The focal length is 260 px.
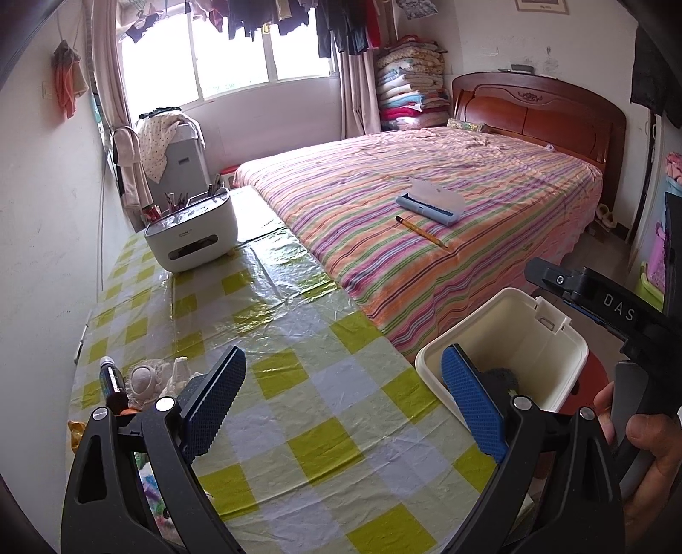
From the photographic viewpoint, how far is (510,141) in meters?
1.414

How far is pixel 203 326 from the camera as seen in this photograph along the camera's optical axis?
365 millimetres

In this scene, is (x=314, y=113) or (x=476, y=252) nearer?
(x=476, y=252)

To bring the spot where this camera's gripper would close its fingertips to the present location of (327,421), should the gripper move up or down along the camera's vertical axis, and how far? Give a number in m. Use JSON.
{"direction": "down", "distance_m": 0.107}

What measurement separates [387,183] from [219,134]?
7.416 feet

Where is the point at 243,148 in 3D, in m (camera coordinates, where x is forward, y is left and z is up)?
(2.310, 1.013, 1.339)

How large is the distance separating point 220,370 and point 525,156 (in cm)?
161.1

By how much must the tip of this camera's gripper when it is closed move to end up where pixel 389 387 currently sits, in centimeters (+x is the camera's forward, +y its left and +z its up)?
(12.9, -5.0, -7.9)

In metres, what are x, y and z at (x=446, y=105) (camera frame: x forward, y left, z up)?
(2.112, -1.066, 1.795)

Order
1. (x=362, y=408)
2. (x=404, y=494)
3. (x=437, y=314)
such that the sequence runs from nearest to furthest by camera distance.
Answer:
(x=404, y=494) → (x=362, y=408) → (x=437, y=314)

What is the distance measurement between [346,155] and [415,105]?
163.8 cm

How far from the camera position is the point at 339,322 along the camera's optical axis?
343 mm

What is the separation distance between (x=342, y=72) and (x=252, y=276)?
2803mm

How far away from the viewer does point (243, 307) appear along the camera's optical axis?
391 millimetres

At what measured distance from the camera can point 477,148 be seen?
1.155 meters

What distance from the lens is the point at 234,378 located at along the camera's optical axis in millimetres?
99

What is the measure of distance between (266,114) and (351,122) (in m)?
0.931

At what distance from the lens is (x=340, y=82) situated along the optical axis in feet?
7.411

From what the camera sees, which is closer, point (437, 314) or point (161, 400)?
point (161, 400)

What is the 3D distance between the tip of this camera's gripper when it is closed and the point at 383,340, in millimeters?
191

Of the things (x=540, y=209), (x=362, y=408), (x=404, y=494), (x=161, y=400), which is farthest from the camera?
(x=540, y=209)

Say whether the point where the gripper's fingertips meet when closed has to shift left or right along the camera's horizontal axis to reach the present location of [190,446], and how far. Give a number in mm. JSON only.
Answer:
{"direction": "left", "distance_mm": 47}

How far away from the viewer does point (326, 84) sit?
91.06 inches

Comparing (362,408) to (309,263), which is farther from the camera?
(309,263)

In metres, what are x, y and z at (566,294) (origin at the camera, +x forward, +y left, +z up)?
(0.117, -0.137, -0.009)

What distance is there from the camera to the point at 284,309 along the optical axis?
0.376 m
